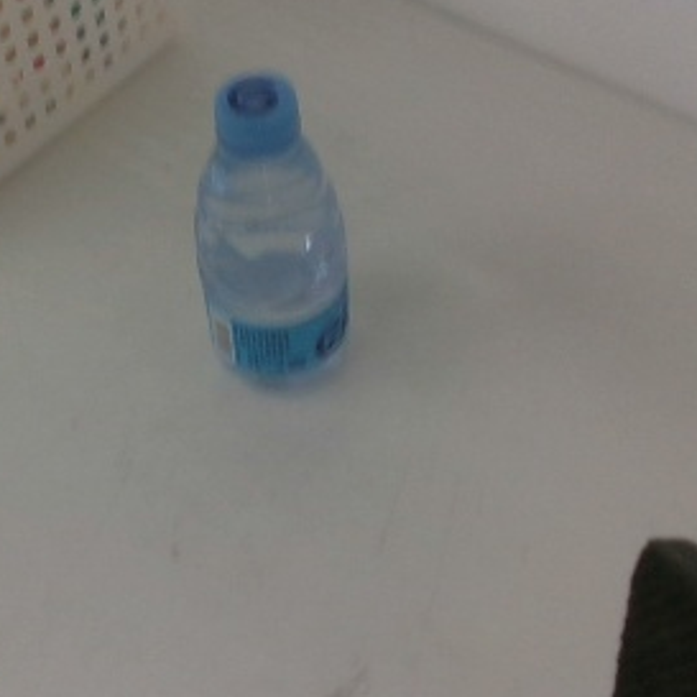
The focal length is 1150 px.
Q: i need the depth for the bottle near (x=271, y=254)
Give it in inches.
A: It's about 18.2 inches away.
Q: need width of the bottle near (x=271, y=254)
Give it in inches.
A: Roughly 2.4 inches.
